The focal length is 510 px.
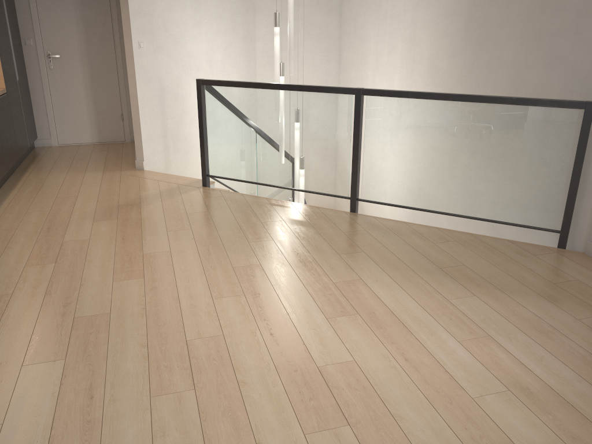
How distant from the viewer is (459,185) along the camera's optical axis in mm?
3786

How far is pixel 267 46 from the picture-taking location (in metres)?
7.00

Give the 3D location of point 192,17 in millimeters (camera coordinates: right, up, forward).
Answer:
(-1160, 2305, 5765)

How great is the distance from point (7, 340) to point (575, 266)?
10.8 feet

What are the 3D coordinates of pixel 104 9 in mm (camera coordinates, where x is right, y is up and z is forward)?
(-2352, 2608, 6293)

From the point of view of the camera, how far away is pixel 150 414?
200cm

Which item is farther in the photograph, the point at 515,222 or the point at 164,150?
the point at 164,150

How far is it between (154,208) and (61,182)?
1368 mm

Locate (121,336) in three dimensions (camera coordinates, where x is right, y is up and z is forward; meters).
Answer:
(-0.85, -0.56, 2.50)

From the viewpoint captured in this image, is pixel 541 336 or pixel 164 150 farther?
pixel 164 150

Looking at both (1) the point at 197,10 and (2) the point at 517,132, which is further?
(1) the point at 197,10

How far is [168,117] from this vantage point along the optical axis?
5.69 metres

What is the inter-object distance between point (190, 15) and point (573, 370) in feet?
16.9

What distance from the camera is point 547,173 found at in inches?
137

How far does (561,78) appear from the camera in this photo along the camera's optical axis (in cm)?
355

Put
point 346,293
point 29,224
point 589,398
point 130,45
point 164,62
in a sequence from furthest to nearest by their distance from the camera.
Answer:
point 164,62 → point 130,45 → point 29,224 → point 346,293 → point 589,398

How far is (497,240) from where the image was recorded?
146 inches

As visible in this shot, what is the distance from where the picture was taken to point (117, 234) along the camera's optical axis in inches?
148

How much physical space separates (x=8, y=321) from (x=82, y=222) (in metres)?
1.47

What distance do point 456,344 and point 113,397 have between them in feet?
5.12

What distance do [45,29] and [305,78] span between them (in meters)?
3.36

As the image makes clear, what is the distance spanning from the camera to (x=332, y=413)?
2.01 m

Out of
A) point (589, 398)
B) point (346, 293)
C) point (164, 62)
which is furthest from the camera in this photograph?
point (164, 62)
